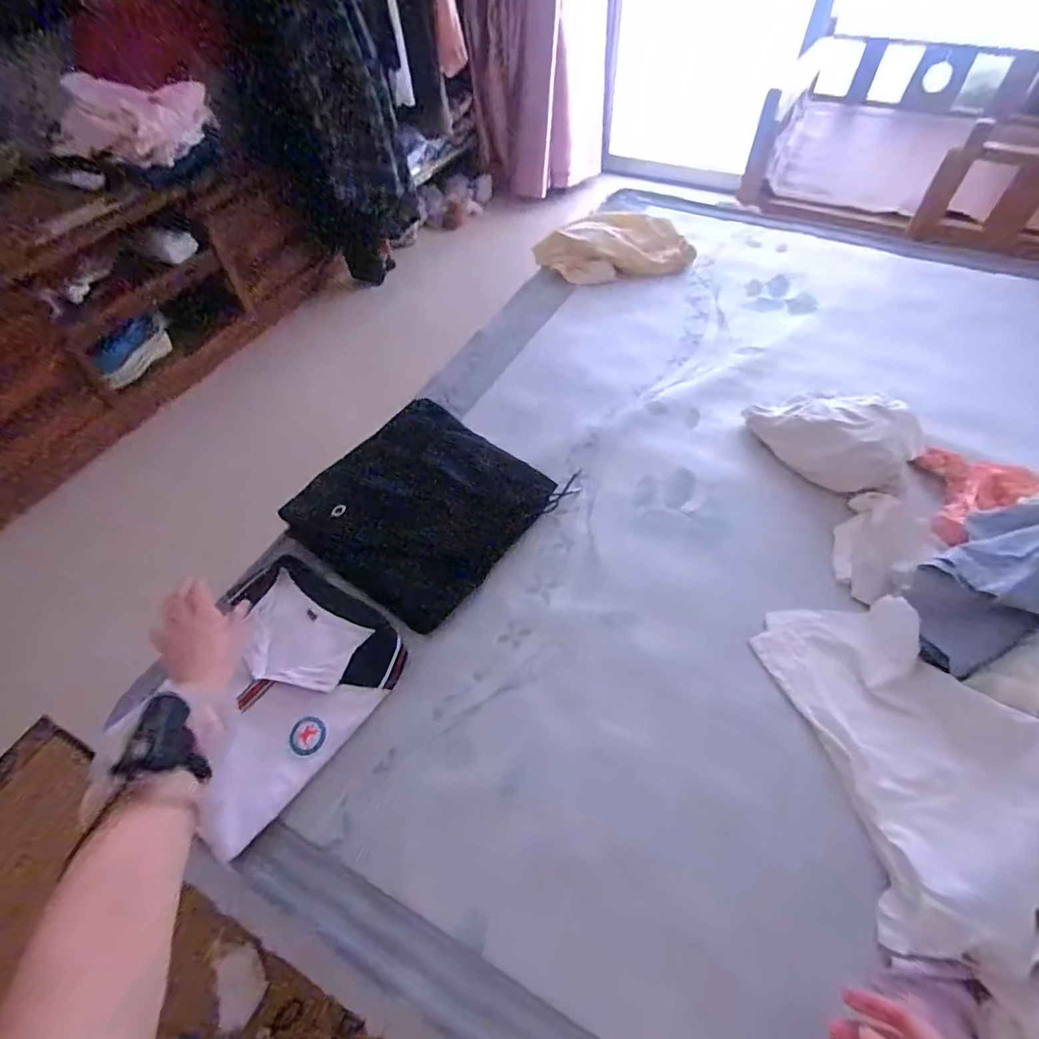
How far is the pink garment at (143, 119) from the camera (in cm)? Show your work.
Edge pixels: (62, 111), (212, 122)
Real size ≈ 35.3 cm
Size in pixels = √((212 - 62)² + (122 - 111)²) = 150 px
Focal length ≈ 530 px
Distance = focal length × real size / size in pixels = 530 × 35.3 / 150 = 124.7 cm
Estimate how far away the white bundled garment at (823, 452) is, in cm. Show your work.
Edge pixels: (748, 429), (920, 424)
Real size ≈ 28.0 cm
Size in pixels = √((920 - 748)² + (429 - 424)²) = 172 px
Distance = focal length × real size / size in pixels = 530 × 28.0 / 172 = 86.3 cm
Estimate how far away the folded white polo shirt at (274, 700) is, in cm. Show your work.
Edge pixels: (398, 630), (202, 839)
Real size ≈ 34.6 cm
Size in pixels = √((398 - 202)² + (839 - 630)²) = 287 px
Distance = focal length × real size / size in pixels = 530 × 34.6 / 287 = 63.9 cm
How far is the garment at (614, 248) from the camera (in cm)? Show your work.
Edge pixels: (534, 259), (688, 241)
Real size ≈ 37.2 cm
Size in pixels = √((688 - 534)² + (259 - 241)²) = 155 px
Distance = focal length × real size / size in pixels = 530 × 37.2 / 155 = 127.2 cm
